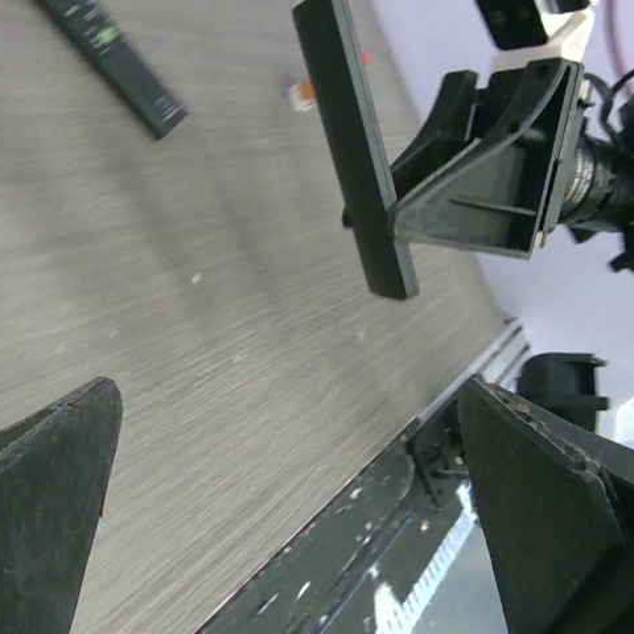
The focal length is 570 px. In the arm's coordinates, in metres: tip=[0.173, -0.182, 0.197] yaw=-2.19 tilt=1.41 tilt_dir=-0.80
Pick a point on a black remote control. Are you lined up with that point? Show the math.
Black remote control: at (134, 85)
Where the gripper would land, going straight down: (1, 481)
Error right in the picture ≈ 0.021 m
Error up in the picture ≈ 0.264 m
Picture right, in the arm's axes = (cos(yaw), sin(yaw)) = (cos(-2.19), sin(-2.19)) = (-0.580, -0.814)
Picture up, in the arm's axes = (-sin(yaw), cos(yaw)) = (0.814, -0.580)
Move = error right × picture right + error up × picture up = 0.021 × (-0.580, -0.814) + 0.264 × (0.814, -0.580) = (0.203, -0.170) m
New position = tip + move = (0.173, -0.182) + (0.203, -0.170) = (0.376, -0.352) m
Length of the move = √(0.203² + (-0.170)²) = 0.265 m
Lined up (within 0.02 m)? 0.265 ≥ 0.02, so no
